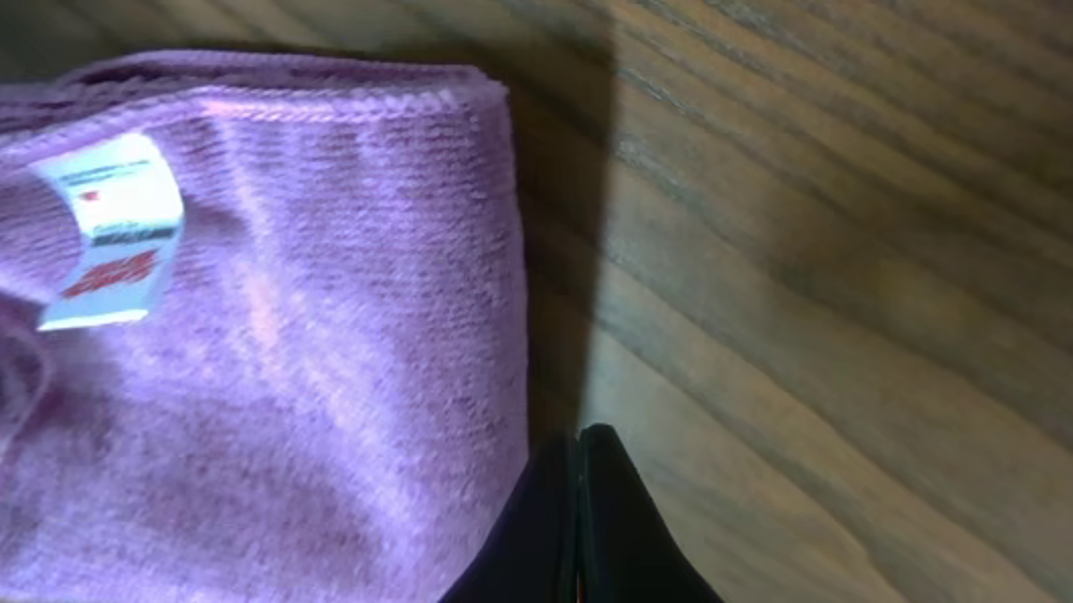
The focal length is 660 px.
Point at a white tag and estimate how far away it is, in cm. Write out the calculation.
Location: (114, 179)
Edges: (106, 143), (113, 323)
Apparent size = sqrt((113 - 106)^2 + (323 - 143)^2) = 180 px
Physical size: about 3.5 cm
Depth = focal length * physical size / apparent size = 660 * 3.5 / 180 = 12.8 cm
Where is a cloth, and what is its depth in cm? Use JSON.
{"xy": [258, 444], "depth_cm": 14.8}
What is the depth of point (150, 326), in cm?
15.1
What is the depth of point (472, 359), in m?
0.12
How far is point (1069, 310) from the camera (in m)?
0.12
